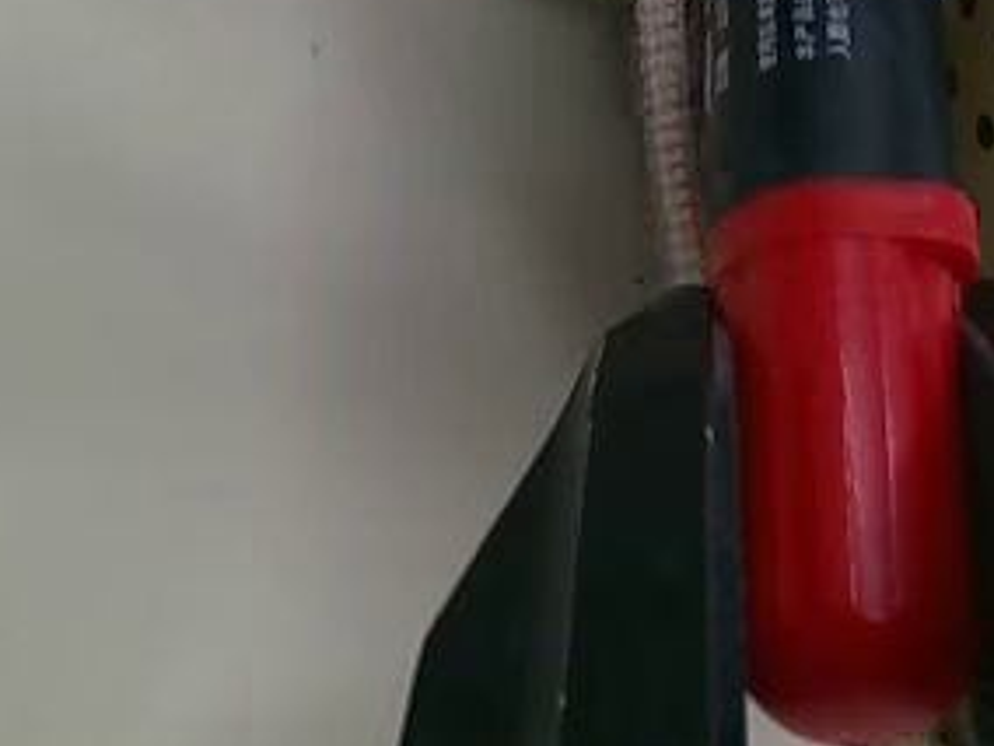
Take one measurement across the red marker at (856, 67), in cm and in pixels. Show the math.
Actual size: about 1.8 cm
Edges: (708, 72), (946, 64)
Size in pixels = sqrt((946 - 708)^2 + (72 - 64)^2) = 238 px
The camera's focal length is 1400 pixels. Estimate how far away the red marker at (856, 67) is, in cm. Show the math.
Distance from the camera = focal length * actual size / size in pixels = 1400 * 1.8 / 238 = 10.6 cm
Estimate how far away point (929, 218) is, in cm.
9.4
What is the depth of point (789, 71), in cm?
10.2
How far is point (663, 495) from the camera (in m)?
0.07
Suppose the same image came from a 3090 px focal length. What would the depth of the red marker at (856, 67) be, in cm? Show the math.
Distance from the camera = focal length * actual size / size in pixels = 3090 * 1.8 / 238 = 23.4 cm
